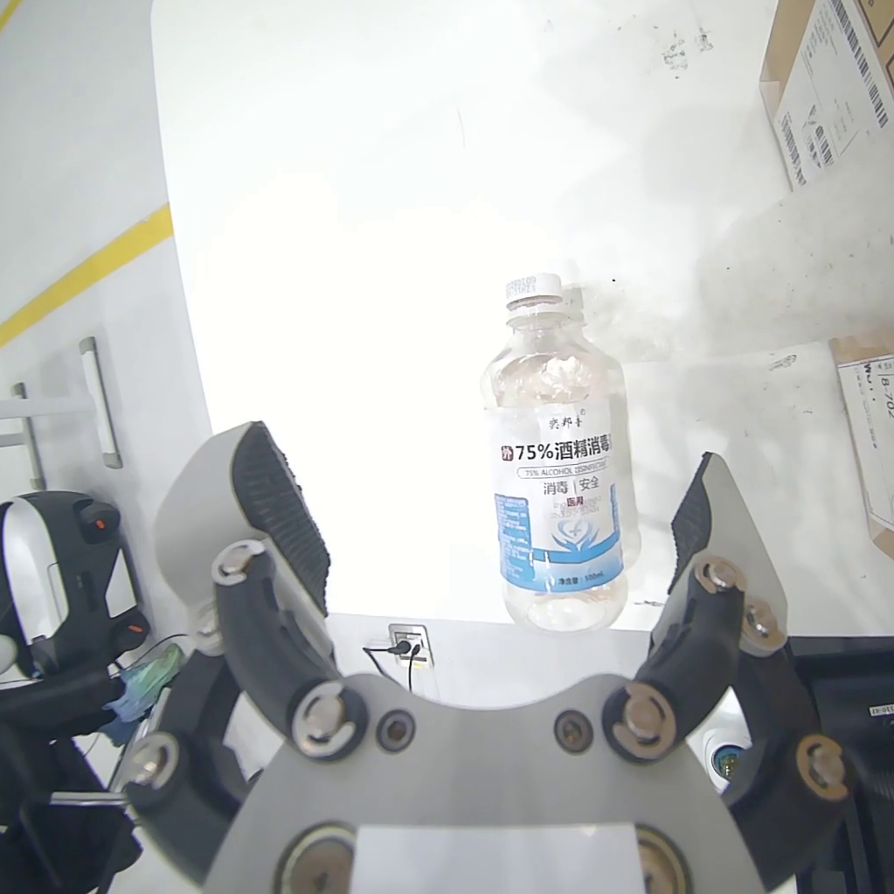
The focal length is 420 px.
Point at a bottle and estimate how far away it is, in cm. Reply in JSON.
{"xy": [553, 395], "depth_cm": 19.1}
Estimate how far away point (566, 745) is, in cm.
5.7
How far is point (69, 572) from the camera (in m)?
1.24
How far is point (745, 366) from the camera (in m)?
0.21
